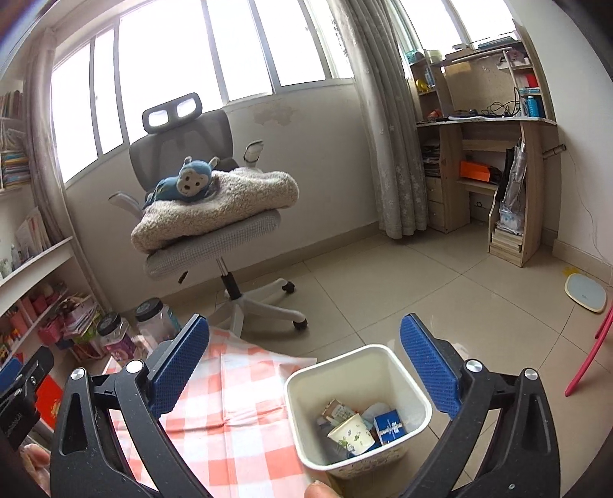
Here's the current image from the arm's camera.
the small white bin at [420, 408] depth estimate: 30.4 cm
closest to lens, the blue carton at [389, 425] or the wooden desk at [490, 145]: the blue carton
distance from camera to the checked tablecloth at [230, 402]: 39.0 cm
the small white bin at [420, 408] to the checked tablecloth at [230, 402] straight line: 36.2 cm
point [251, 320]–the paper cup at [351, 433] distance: 80.0 cm
